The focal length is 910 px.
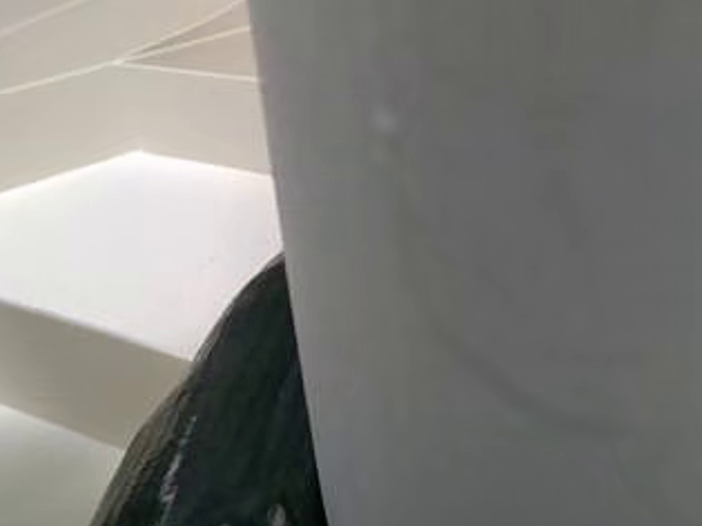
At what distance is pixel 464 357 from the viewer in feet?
0.172

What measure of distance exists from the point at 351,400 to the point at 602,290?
0.018 m

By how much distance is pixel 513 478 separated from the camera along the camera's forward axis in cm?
5.4

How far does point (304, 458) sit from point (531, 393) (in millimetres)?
17

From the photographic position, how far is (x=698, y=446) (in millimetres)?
52

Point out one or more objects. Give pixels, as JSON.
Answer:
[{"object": "white leg", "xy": [620, 143]}]

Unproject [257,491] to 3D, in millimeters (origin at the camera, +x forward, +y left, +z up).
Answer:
(58, 5, -14)

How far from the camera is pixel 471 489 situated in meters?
0.055

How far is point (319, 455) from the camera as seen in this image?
0.062 metres

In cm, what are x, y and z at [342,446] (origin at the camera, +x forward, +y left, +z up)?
(6.0, 0.0, -1.2)

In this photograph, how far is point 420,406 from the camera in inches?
2.15

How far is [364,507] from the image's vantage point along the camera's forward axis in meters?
0.060

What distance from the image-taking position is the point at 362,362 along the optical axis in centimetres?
5.6
